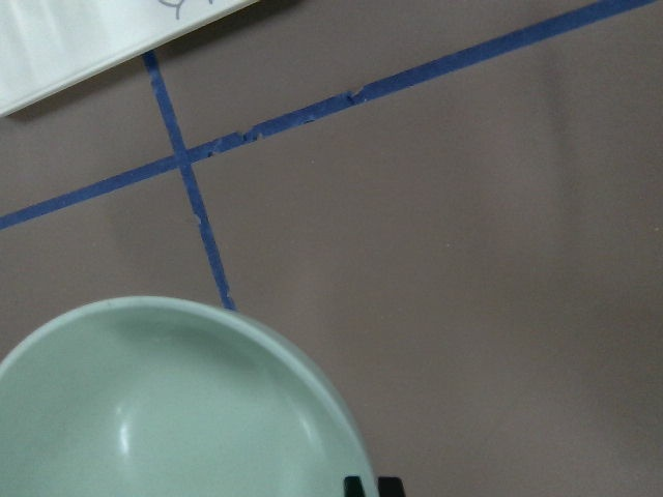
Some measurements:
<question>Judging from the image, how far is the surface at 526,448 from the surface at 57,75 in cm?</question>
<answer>42.2 centimeters</answer>
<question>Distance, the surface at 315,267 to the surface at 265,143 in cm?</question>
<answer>9.1 centimeters</answer>
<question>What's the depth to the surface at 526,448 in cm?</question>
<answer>30.9 centimeters</answer>
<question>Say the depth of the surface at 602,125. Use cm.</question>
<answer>26.7 centimeters</answer>
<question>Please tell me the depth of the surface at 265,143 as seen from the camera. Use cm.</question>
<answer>32.3 centimeters</answer>
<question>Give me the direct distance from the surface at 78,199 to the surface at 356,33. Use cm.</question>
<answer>24.6 centimeters</answer>
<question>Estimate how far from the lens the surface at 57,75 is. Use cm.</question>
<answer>35.5 centimeters</answer>
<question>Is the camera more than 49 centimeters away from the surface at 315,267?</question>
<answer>No</answer>
